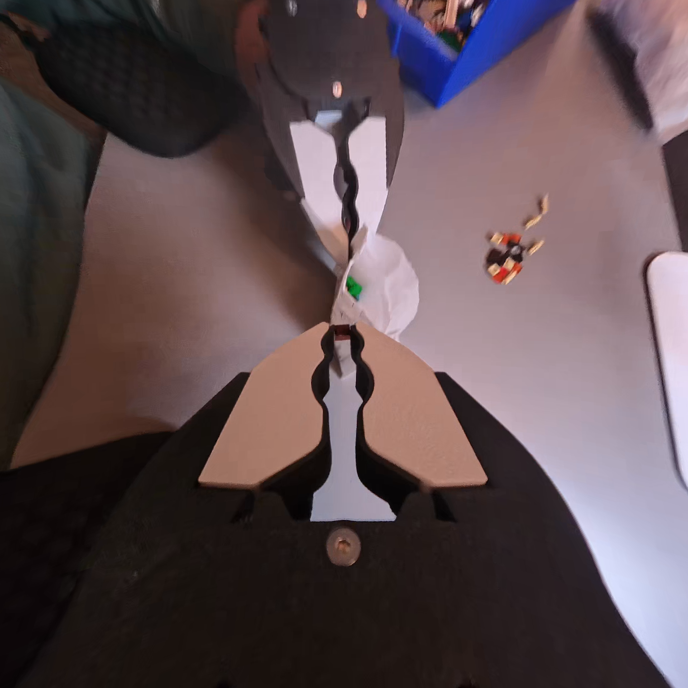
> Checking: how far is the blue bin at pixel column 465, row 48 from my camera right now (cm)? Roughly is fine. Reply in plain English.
Looking through the camera, the blue bin at pixel column 465, row 48 is about 23 centimeters away.
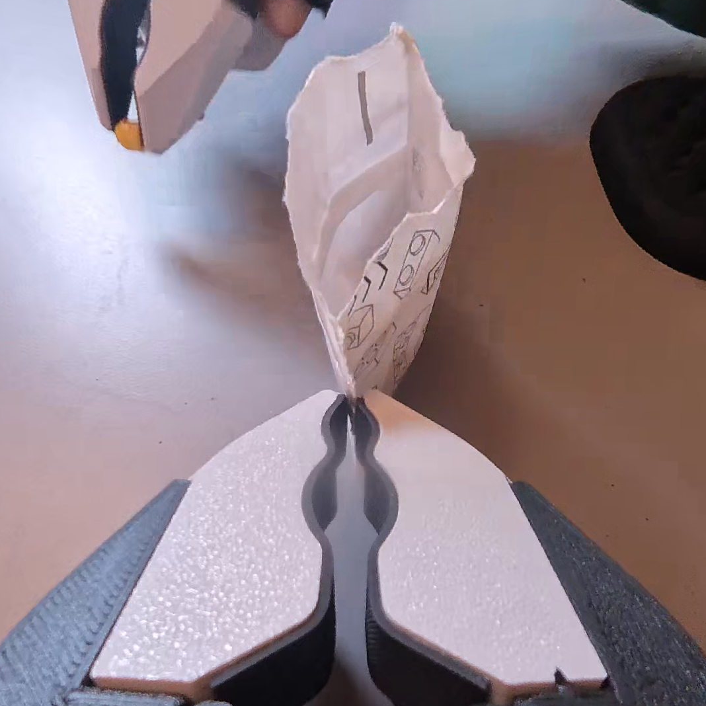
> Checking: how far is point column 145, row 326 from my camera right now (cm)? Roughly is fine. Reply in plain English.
Looking through the camera, point column 145, row 326 is about 19 centimeters away.
